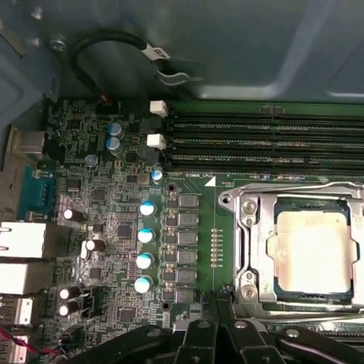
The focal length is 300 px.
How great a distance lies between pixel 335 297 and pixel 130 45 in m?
0.167

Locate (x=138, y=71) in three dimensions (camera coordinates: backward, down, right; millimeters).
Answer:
(-168, -61, -24)

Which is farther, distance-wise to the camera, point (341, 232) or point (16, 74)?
point (341, 232)

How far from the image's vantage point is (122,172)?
0.184m

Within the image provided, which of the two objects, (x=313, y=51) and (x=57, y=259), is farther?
(x=57, y=259)

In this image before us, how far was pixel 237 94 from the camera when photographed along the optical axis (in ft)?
0.618

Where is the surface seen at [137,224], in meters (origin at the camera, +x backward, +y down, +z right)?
(-0.176, 0.025, -0.026)

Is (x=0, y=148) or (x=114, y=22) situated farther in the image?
(x=0, y=148)

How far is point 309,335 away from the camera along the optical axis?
0.095 metres

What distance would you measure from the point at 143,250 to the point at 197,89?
10.2cm

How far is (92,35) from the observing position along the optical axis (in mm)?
135

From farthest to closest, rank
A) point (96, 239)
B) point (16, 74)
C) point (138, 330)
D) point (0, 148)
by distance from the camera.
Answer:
point (96, 239) → point (0, 148) → point (16, 74) → point (138, 330)

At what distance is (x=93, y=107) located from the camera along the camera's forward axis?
0.640 feet

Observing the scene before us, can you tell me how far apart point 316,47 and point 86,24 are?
4.17 inches

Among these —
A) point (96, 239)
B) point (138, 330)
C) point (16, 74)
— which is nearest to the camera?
point (138, 330)

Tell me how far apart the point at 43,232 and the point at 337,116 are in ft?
0.587

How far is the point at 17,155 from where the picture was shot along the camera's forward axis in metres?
0.167

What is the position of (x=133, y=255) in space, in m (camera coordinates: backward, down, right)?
(-0.173, 0.042, -0.028)

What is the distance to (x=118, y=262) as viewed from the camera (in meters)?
0.173

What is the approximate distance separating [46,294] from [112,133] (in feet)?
0.322

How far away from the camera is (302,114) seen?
182 mm

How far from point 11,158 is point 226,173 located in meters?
0.118

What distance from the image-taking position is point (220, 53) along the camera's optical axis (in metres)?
0.152
